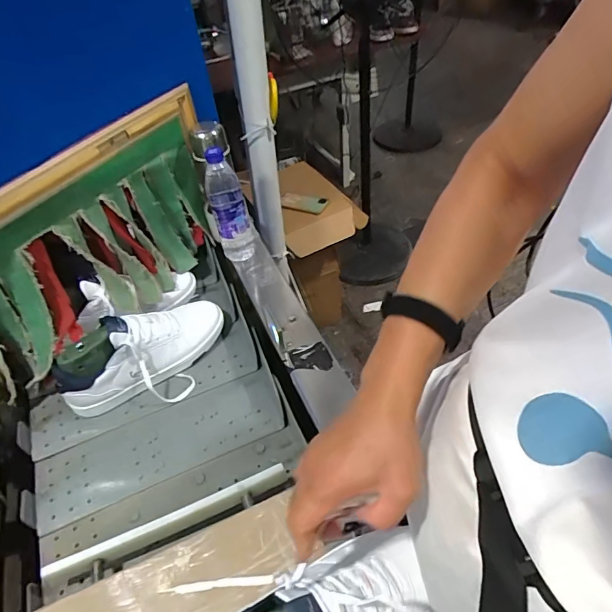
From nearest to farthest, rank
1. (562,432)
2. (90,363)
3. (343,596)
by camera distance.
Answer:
1. (562,432)
2. (343,596)
3. (90,363)

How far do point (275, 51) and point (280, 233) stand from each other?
0.95 m

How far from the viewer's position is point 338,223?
1.37 metres

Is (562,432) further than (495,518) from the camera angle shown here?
No

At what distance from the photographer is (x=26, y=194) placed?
64.1 centimetres

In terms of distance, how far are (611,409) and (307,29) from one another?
2.05 meters

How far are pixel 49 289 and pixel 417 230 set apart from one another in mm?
1645

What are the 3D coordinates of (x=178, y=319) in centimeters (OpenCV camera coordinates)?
(-22.5, 2.5, 79.5)

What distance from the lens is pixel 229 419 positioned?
724 millimetres

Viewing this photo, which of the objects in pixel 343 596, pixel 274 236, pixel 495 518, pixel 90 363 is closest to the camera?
pixel 495 518

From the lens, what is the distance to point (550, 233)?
12.65 inches

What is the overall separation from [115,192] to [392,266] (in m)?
1.32

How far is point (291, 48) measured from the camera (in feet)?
6.04

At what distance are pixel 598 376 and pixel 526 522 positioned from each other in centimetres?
9.4

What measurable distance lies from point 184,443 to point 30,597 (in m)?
0.26

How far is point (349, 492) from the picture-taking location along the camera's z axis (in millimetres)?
360

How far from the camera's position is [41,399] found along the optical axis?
761 mm

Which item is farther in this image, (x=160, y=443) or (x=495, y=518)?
(x=160, y=443)

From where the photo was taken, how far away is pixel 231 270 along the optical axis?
0.89 meters

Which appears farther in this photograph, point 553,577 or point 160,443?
point 160,443

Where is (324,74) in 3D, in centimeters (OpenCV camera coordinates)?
(8.5, -105.8, 205.7)

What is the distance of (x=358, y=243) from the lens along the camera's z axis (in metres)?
1.87

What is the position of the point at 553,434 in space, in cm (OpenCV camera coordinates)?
(15.1, 7.8, 27.4)
